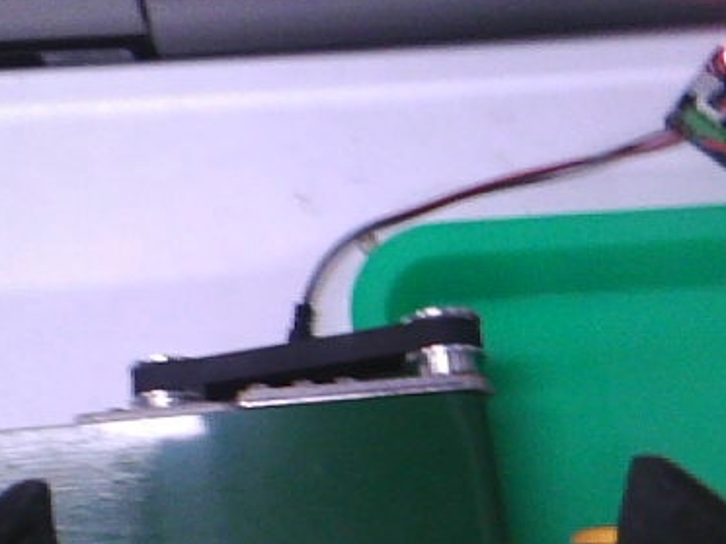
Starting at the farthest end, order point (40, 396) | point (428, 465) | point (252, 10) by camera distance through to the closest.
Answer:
point (252, 10) > point (40, 396) > point (428, 465)

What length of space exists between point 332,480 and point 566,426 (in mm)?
119

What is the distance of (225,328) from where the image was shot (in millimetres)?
364

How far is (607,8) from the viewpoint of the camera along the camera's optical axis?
16.66 inches

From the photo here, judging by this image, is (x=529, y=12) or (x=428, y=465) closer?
(x=428, y=465)

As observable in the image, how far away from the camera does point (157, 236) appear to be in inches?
14.95

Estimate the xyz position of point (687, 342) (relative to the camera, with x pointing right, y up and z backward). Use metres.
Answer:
(0.126, -0.027, -0.379)

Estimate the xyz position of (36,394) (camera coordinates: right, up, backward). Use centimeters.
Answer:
(-11.9, -4.5, -34.8)

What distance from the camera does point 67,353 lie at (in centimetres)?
35.5

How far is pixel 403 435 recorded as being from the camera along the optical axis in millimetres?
288

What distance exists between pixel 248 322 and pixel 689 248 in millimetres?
169

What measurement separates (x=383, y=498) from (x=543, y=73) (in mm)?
222

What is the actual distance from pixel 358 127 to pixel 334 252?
6.1cm

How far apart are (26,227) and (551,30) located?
0.790 ft

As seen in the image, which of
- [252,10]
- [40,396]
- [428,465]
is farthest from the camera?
[252,10]

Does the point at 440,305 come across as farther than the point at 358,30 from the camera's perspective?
No

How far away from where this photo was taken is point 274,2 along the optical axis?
1.288 ft

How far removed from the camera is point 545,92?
41.9cm

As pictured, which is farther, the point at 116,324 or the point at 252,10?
the point at 252,10

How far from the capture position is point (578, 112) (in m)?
0.42

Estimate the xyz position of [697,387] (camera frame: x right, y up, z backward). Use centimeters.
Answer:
(12.8, -4.4, -37.3)

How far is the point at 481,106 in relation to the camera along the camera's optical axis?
1.360ft

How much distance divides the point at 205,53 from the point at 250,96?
0.03 meters
